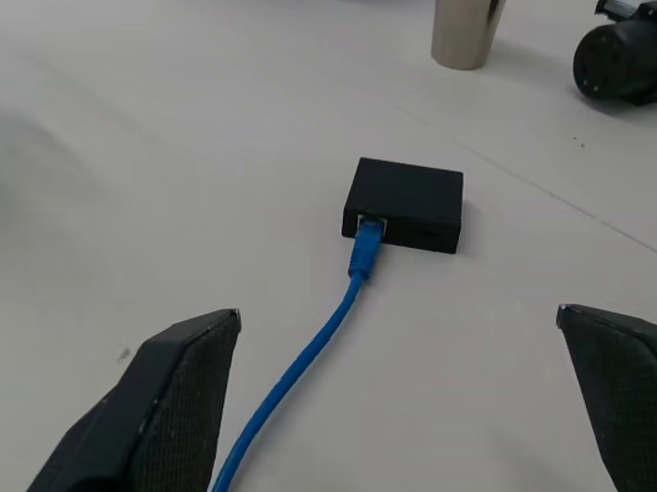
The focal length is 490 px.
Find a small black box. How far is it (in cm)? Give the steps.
Position in the image: (415, 198)
Edges: (349, 196), (461, 214)
Apparent span = sqrt((461 - 349)**2 + (214 - 196)**2) = 113 px
Real span ~ 5.5 cm
Depth = focal length * real span / apparent span = 490 * 5.5 / 113 = 23.8 cm
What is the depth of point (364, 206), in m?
0.24
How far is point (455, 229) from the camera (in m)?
0.23
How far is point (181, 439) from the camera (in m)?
0.07
